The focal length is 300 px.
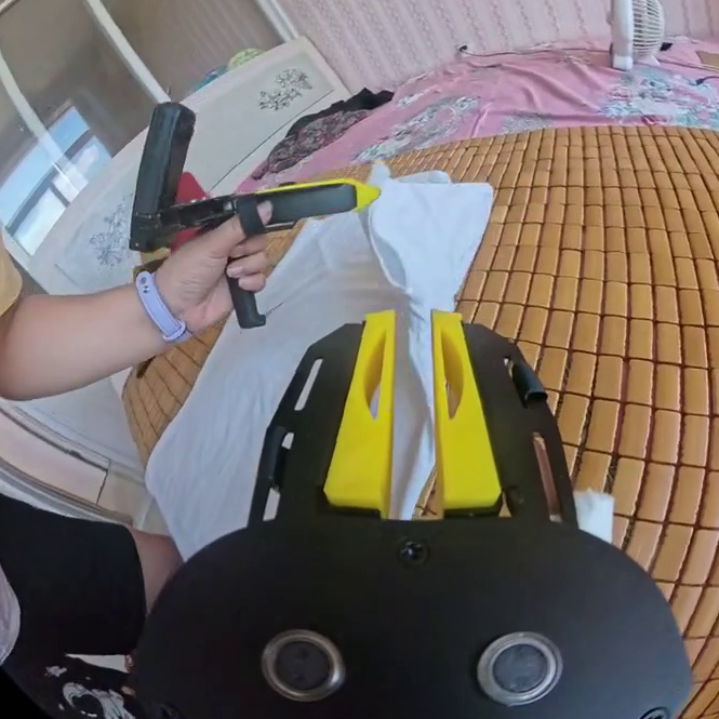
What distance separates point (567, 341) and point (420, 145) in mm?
564

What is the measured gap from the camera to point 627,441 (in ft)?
0.488

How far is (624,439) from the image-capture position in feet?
0.495

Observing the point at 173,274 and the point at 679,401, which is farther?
the point at 173,274

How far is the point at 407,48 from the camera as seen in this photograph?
3.302 feet

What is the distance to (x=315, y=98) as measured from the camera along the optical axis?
128.3cm

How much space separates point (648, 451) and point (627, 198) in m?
0.277

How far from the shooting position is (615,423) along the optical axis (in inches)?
6.25

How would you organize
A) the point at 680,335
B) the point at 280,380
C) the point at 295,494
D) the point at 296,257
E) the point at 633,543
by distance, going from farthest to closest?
the point at 296,257
the point at 280,380
the point at 680,335
the point at 633,543
the point at 295,494

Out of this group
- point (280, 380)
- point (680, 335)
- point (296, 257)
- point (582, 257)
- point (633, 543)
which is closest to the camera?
point (633, 543)

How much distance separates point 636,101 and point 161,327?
79.3cm

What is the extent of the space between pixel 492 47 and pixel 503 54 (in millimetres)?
244

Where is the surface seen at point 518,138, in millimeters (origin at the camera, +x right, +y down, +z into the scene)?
(258, -367, 370)

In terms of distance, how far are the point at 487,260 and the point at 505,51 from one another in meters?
1.321

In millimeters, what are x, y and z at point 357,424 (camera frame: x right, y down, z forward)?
(-1, 17, 78)

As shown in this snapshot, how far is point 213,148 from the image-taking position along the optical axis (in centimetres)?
108.9

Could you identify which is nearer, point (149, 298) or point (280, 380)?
point (149, 298)

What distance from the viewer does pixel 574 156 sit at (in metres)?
0.284

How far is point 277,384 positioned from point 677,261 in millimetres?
454

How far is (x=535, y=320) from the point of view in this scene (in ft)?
0.751

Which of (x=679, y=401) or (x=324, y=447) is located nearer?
(x=324, y=447)

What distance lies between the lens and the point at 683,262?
15.7cm

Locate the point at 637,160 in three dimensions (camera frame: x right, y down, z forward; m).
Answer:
(0.353, -0.247, 0.221)
